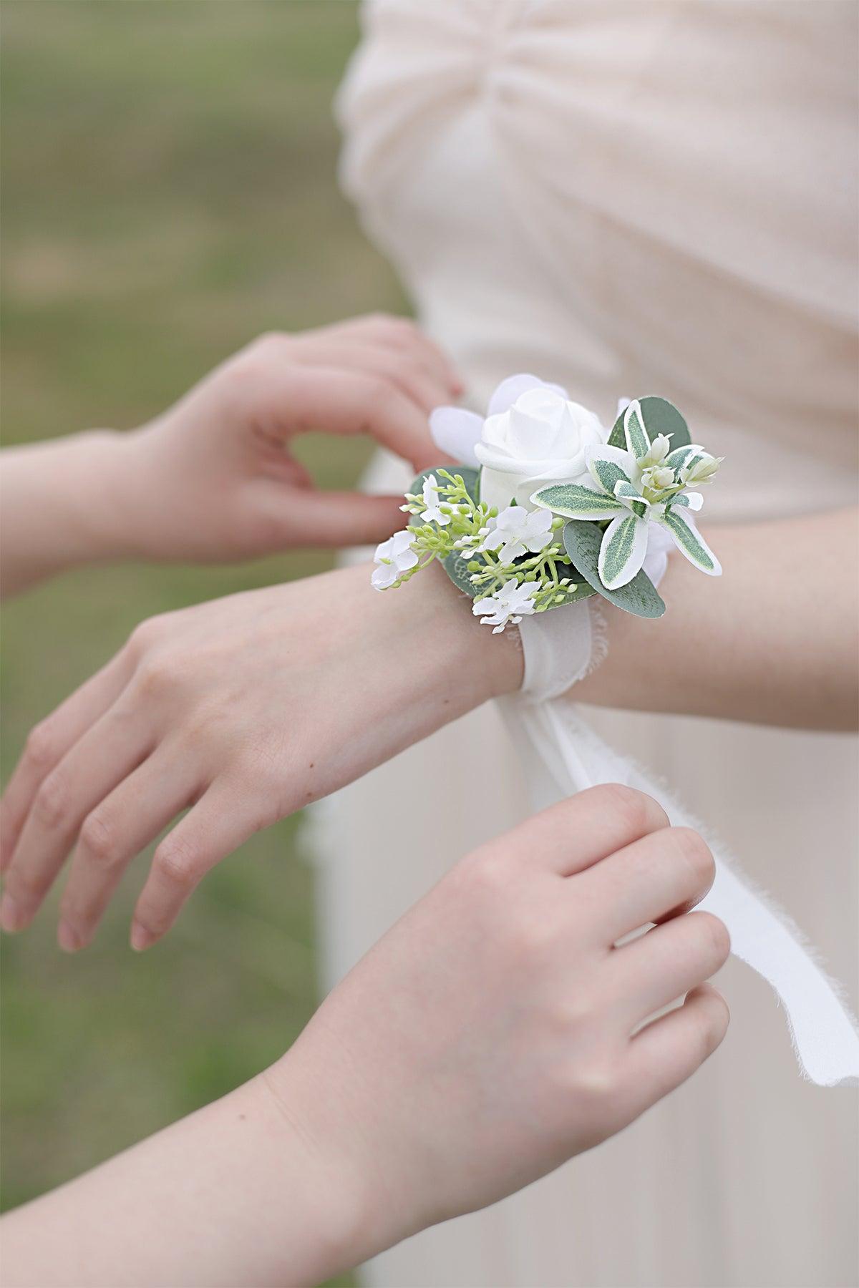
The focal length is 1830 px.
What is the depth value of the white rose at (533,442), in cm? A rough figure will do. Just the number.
58
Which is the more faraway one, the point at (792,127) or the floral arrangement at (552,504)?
point at (792,127)
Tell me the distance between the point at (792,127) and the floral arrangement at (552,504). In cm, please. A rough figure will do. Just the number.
19
